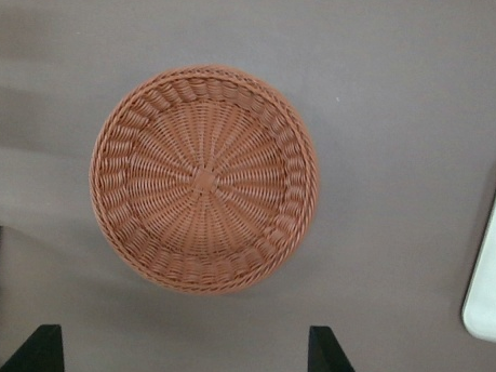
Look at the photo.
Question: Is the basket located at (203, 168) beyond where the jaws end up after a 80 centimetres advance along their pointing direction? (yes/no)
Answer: no

